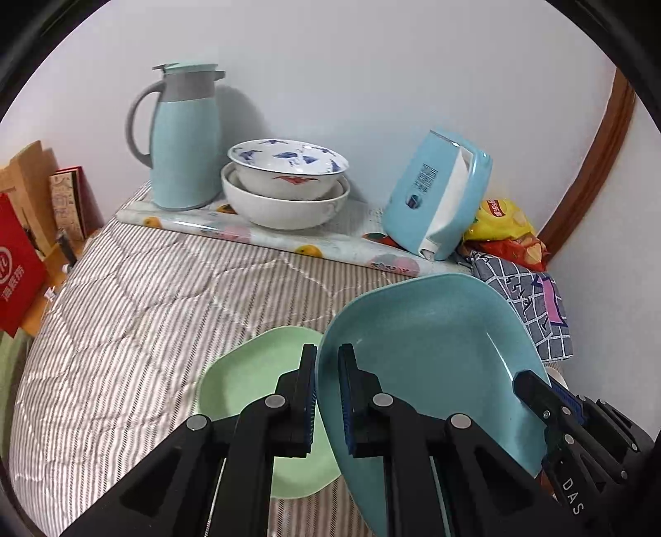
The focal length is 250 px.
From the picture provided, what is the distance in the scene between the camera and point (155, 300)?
257 mm

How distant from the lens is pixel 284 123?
1.246ft

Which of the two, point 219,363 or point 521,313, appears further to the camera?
point 521,313

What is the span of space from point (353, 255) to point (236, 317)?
0.18 meters

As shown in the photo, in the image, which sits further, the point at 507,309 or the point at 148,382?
the point at 148,382

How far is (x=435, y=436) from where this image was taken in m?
0.07

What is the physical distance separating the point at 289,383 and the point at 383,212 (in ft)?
1.34

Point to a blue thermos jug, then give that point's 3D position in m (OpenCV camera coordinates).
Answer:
(182, 136), at (-0.207, -0.217, 0.274)

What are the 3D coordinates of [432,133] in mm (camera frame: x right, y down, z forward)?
(162, -236, 311)

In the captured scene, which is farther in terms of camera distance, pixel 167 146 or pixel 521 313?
pixel 521 313

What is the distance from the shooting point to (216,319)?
0.27 m

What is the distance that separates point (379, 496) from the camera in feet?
0.32

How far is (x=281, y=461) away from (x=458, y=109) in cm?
57.9

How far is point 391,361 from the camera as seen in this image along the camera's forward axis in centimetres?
13.7

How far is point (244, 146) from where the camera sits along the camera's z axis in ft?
1.15

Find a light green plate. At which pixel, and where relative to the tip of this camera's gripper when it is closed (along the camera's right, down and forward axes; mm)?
(256, 380), offset (-66, 54, 95)

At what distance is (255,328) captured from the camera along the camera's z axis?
0.27 m

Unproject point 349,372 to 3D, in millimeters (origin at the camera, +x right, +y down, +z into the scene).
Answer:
(9, 34, 98)

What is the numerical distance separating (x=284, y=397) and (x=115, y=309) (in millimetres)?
289
